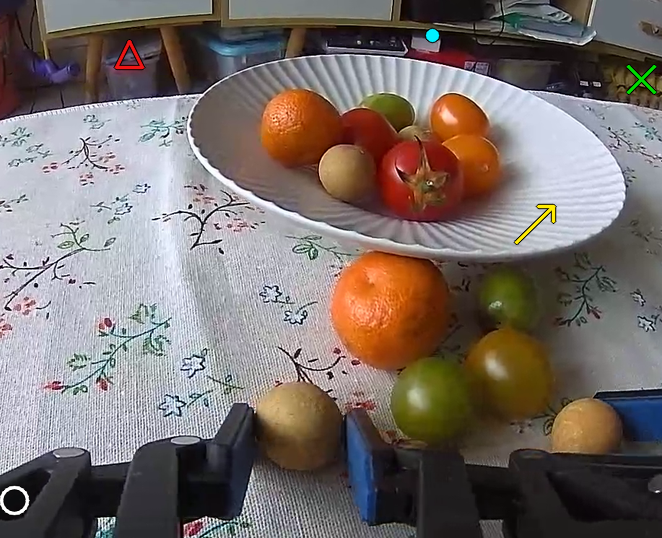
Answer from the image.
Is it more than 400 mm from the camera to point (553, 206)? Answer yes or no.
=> No
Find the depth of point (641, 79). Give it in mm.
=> 1343
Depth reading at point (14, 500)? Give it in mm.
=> 75
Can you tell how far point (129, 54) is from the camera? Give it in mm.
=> 1062
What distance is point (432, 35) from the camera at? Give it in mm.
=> 1168
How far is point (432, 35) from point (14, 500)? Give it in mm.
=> 1276
